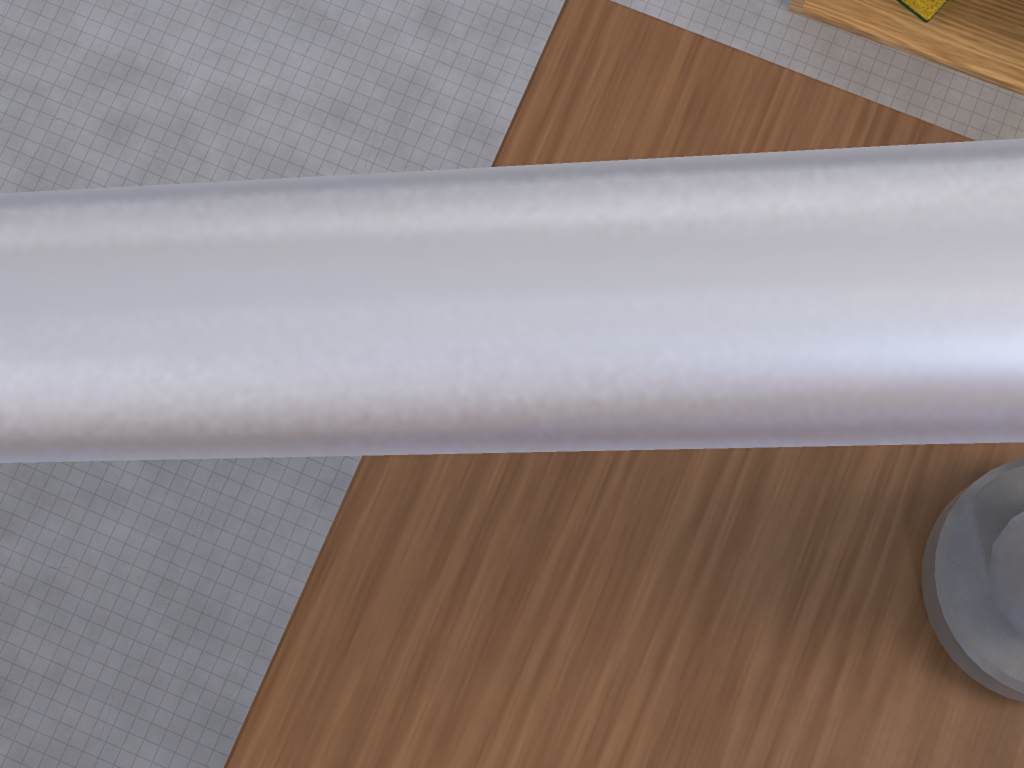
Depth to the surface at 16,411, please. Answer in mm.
415 mm, roughly.

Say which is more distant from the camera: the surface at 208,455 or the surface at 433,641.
the surface at 433,641

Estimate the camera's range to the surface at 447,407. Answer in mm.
It's about 396 mm away.

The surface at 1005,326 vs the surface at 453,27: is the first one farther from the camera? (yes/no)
no

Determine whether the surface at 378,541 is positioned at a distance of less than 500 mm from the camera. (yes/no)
no

